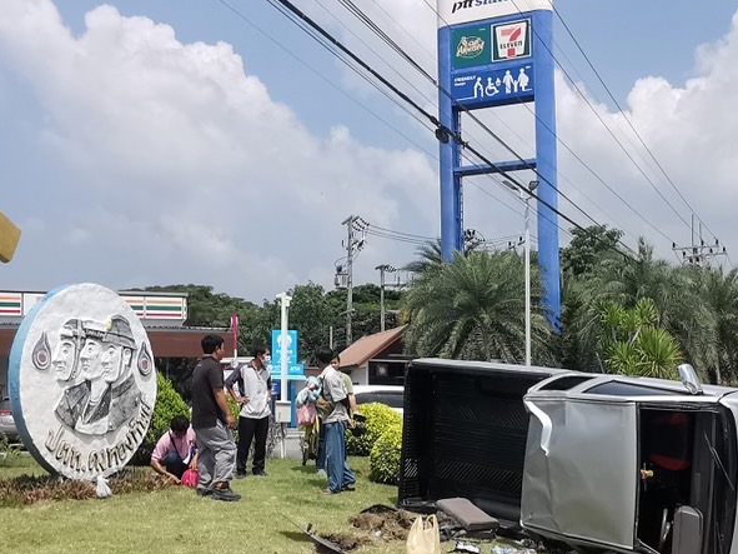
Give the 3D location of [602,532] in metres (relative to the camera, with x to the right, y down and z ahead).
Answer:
(2.06, 2.25, 9.51)

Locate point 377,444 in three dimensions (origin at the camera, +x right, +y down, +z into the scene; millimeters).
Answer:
(143, 2415, 15773)

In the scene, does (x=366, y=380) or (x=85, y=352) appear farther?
(x=366, y=380)

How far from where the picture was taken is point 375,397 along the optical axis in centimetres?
2166

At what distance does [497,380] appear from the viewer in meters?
11.5

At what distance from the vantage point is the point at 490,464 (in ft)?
38.4

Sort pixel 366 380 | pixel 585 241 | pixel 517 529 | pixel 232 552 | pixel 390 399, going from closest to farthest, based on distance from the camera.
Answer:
pixel 232 552 < pixel 517 529 < pixel 390 399 < pixel 366 380 < pixel 585 241

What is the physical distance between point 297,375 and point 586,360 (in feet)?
28.3

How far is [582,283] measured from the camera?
38.5m

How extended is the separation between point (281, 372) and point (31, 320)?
59.9ft

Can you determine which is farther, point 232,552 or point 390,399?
point 390,399

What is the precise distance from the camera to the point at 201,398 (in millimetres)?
12319

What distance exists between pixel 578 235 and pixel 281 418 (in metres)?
40.5

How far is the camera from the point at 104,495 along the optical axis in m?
12.0

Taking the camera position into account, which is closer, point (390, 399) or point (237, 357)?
point (237, 357)

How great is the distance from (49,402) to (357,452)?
229 inches

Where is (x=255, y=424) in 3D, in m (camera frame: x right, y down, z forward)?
(-1.52, 2.02, 15.08)

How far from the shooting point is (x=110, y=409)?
1280cm

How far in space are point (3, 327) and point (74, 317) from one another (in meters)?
31.3

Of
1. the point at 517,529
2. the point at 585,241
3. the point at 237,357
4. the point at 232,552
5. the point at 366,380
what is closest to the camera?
the point at 232,552

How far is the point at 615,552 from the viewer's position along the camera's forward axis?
948cm

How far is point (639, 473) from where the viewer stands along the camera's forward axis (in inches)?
369

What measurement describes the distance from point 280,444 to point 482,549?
12285 millimetres
